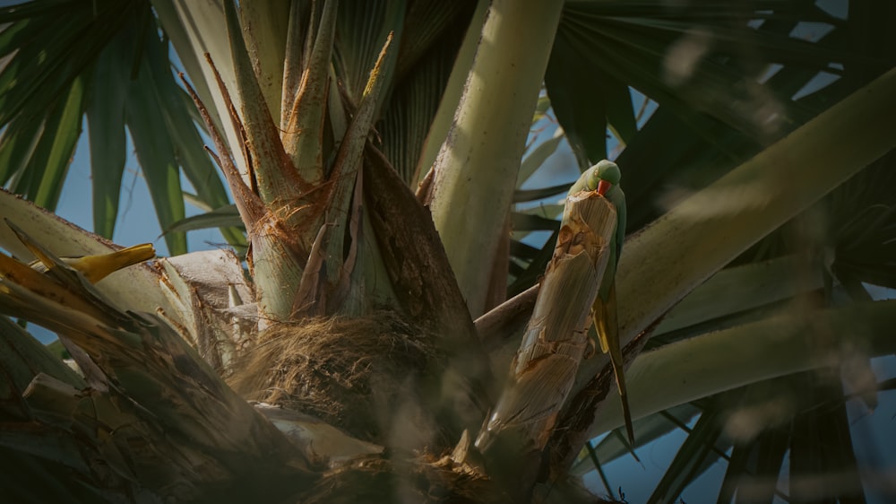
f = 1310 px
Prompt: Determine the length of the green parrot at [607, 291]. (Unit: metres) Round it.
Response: About 0.38 m.

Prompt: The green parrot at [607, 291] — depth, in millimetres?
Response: About 1774 mm.

